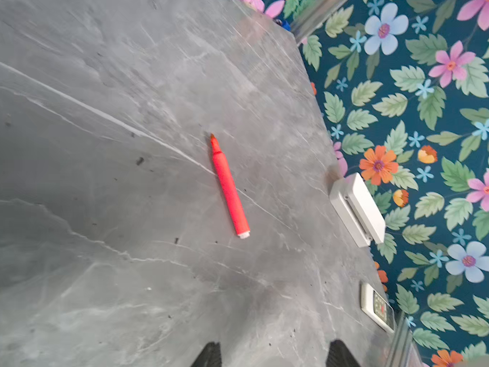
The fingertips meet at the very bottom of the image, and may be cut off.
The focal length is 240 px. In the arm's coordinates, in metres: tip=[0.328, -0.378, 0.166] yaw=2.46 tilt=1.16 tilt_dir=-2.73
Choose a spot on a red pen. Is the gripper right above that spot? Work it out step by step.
Red pen: at (234, 204)
Where the gripper would land: (131, 356)
Gap right in the image ≈ 0.067 m
Gap up in the image ≈ 0.146 m
Image right, in the arm's axes = (cos(yaw), sin(yaw)) = (cos(2.46), sin(2.46)) = (-0.777, 0.630)
Image up, in the arm's axes = (-sin(yaw), cos(yaw)) = (-0.630, -0.777)
Move = gap right × image right + gap up × image up = 0.067 × (-0.777, 0.630) + 0.146 × (-0.630, -0.777) = (-0.144, -0.071) m
New position = tip + move = (0.328, -0.378) + (-0.144, -0.071) = (0.184, -0.449) m
Length of the move = √((-0.144)² + (-0.071)²) = 0.161 m
Lined up (within 0.02 m)? 0.161 ≥ 0.02, so no
